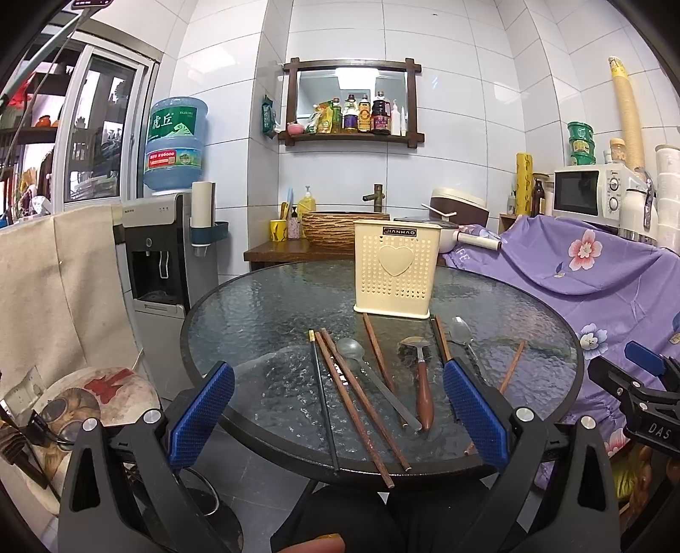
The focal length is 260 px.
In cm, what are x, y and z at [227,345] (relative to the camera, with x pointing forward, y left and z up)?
(33.9, 15.9, -8.3)

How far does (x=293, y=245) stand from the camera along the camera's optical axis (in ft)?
3.777

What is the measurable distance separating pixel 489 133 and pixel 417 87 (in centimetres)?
49.7

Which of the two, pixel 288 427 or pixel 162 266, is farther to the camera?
pixel 162 266

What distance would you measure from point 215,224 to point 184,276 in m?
0.231

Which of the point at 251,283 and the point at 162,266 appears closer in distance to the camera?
the point at 251,283

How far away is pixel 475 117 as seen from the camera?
44.84 inches

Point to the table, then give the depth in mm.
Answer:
[264,306], 474 mm

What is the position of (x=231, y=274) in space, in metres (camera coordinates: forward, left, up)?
(1.109, 0.488, 0.053)

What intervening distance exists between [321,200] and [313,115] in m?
0.482

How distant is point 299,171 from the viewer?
1.336m

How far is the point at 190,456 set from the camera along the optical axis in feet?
0.209

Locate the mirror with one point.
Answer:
(356, 92)

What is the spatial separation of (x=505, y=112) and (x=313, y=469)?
1849 mm

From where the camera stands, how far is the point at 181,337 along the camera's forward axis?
13.51 inches

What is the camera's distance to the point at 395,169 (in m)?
1.295

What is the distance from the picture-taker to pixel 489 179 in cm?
125.1

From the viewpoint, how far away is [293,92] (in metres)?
1.165

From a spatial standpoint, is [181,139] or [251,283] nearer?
[251,283]
